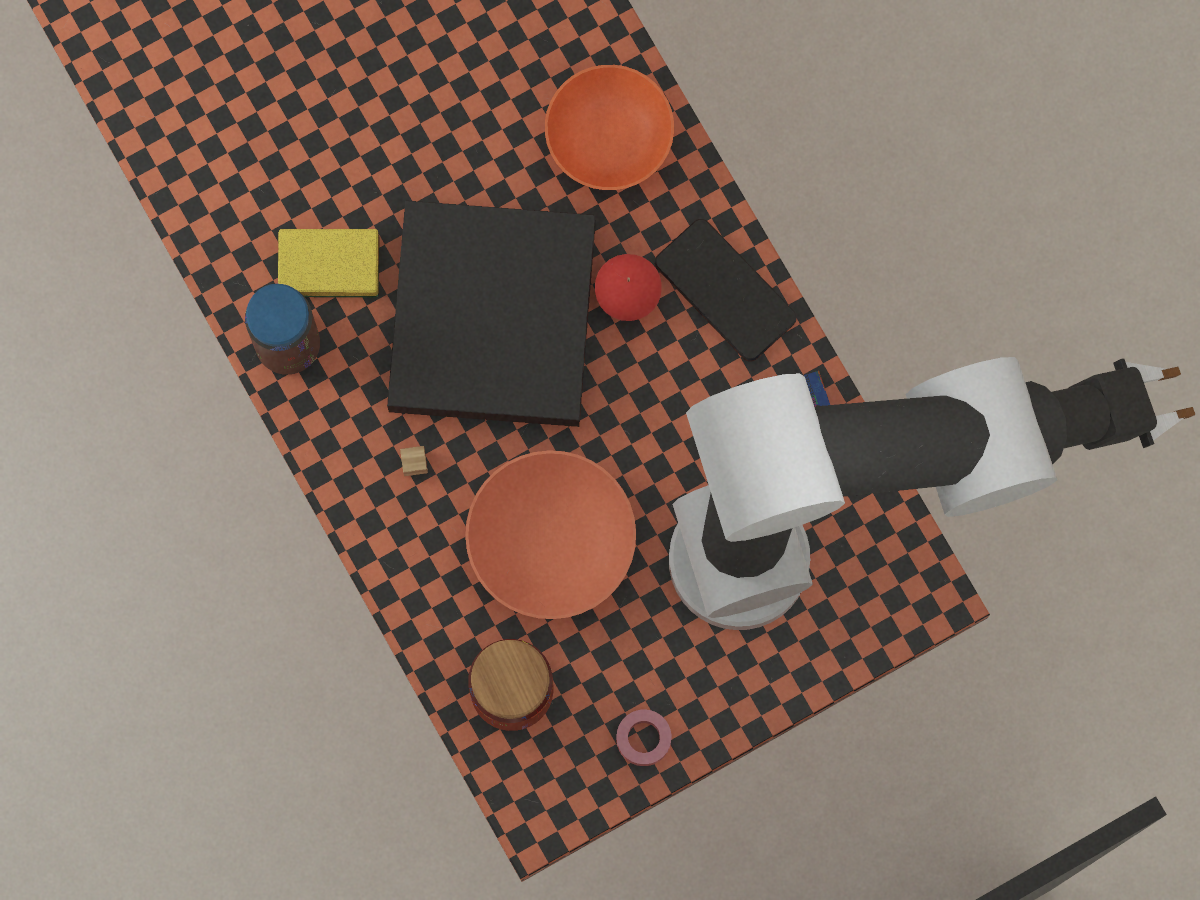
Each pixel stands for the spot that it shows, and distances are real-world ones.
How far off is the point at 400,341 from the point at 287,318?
0.496 ft

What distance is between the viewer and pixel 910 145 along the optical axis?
4930 millimetres

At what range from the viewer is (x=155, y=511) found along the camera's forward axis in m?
4.847

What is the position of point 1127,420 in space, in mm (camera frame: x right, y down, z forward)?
(491, -27, 3792)

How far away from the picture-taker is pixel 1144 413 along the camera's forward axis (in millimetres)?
3808

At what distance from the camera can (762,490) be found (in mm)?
3466

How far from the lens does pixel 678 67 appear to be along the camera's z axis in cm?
494.7

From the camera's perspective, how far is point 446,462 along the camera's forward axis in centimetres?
411.4

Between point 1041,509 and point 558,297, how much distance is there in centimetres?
96.1

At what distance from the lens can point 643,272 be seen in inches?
161.02

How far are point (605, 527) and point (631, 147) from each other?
0.396 metres

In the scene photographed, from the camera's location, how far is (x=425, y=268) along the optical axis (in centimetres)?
411.3

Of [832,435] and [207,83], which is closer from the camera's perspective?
[832,435]

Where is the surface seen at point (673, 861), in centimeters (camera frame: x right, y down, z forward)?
(8.6, 48.2, 477.4)

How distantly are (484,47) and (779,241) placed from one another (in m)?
0.807

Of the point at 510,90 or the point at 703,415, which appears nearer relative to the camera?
the point at 703,415

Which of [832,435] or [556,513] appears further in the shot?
[556,513]
